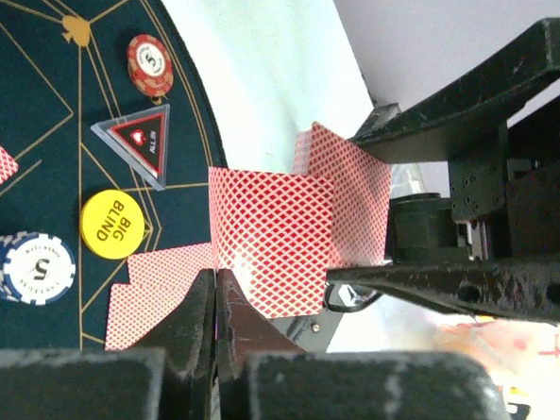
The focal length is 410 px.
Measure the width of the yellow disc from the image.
My estimate is 4.9 cm.
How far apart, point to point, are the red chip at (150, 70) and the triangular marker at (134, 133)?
About 5.7 cm, straight-line.
